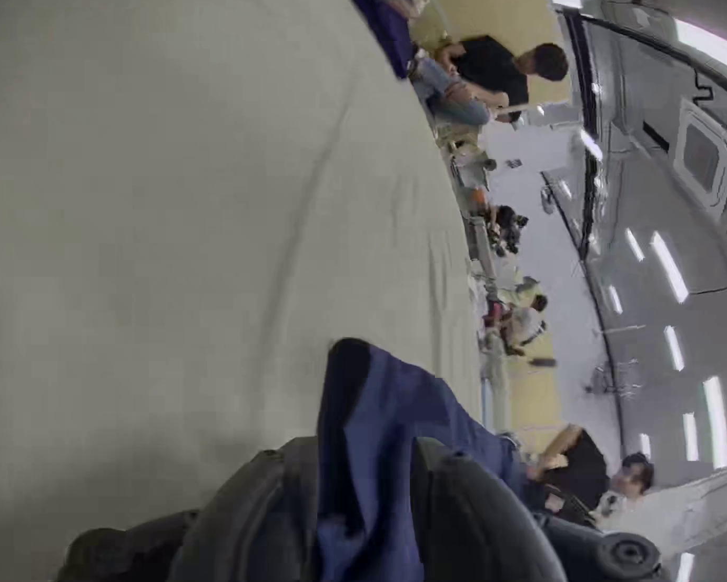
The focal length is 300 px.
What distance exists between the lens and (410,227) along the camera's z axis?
38.6 cm

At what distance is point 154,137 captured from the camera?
8.9cm

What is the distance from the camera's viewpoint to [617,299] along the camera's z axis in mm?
6444

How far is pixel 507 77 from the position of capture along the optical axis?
1175 millimetres

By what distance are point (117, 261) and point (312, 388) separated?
107 mm

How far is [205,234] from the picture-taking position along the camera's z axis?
108mm

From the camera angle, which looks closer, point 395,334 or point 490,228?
point 395,334

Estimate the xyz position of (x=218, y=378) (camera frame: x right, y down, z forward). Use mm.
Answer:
(-55, 32, 101)

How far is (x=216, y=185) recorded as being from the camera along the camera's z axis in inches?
4.57

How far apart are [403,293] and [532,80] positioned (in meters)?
1.95

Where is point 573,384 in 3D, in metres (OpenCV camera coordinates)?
(5.187, 2.226, 5.941)

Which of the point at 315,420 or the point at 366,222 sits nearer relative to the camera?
the point at 315,420

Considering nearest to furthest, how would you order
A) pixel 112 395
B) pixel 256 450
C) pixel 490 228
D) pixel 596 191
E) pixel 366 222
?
pixel 112 395, pixel 256 450, pixel 366 222, pixel 490 228, pixel 596 191

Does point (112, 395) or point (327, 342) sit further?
point (327, 342)

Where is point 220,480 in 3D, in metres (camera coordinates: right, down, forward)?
(-0.055, 0.071, 0.090)

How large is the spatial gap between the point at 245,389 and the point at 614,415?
29.276 ft

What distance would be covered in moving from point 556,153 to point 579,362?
557.6cm

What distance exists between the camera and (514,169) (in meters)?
7.15

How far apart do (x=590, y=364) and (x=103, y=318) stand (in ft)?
28.59

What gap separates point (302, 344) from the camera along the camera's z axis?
0.490ft

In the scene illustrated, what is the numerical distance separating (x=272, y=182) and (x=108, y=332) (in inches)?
4.40

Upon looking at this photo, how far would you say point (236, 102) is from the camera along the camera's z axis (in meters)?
0.13

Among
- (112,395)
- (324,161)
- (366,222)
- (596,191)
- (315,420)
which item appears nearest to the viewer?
(112,395)
